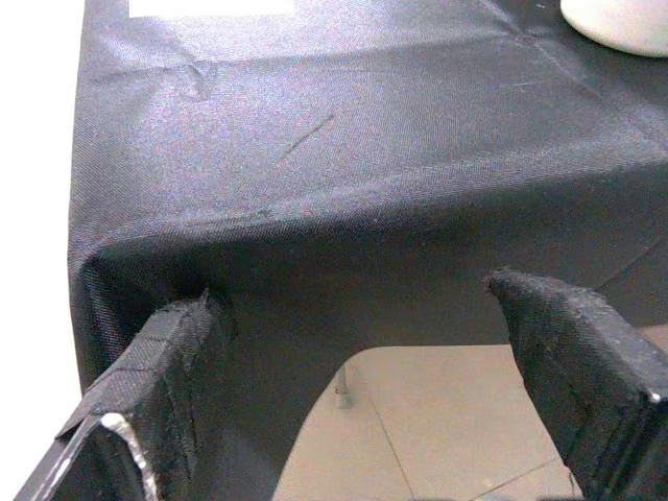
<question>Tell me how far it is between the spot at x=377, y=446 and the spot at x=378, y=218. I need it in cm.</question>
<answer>About 74.4 centimetres</answer>
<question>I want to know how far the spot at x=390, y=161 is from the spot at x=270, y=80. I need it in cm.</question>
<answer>About 5.5 centimetres</answer>
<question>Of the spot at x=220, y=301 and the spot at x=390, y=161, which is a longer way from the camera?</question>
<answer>The spot at x=390, y=161</answer>
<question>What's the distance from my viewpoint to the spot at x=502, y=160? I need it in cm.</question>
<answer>About 11.9 centimetres</answer>
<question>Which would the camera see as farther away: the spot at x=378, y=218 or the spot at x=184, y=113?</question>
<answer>The spot at x=184, y=113</answer>
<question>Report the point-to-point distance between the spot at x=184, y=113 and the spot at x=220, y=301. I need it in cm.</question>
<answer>About 6.6 centimetres</answer>
